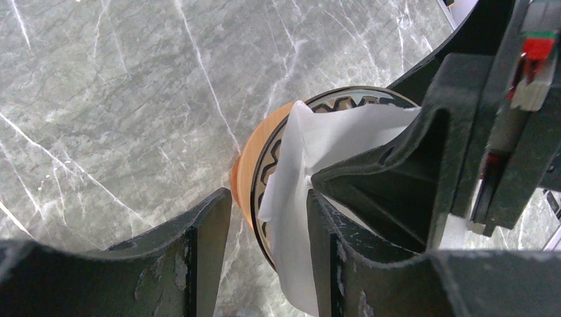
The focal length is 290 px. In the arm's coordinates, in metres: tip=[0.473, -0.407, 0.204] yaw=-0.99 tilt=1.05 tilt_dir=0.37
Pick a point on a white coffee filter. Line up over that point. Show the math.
White coffee filter: pixel (297, 166)
Going straight down, the gripper lands at: (250, 194)
Error right in the image ≈ 0.017 m
Error up in the image ≈ 0.015 m
Image right, in the arm's axes = (cos(yaw), sin(yaw)) = (cos(-0.99), sin(-0.99)) = (0.549, -0.836)
Image up, in the arm's axes = (-sin(yaw), cos(yaw)) = (0.836, 0.549)
Move = error right × image right + error up × image up = 0.017 × (0.549, -0.836) + 0.015 × (0.836, 0.549) = (0.022, -0.006) m
Goal = tip + move = (0.473, -0.407) + (0.022, -0.006) = (0.495, -0.413) m
Distance to move = √(0.022² + (-0.006)²) = 0.023 m
Lined up already (within 0.02 m)? 0.023 ≥ 0.02, so no
